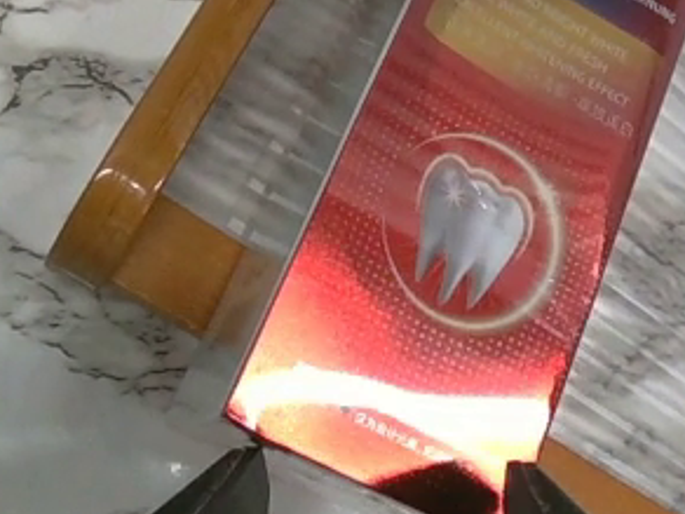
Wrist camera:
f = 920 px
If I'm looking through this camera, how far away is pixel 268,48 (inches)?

9 inches

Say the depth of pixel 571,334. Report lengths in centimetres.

16 centimetres

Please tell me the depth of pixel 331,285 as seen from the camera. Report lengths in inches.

6 inches

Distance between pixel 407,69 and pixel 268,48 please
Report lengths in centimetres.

7 centimetres

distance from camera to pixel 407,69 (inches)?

6 inches

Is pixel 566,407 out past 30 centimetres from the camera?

No

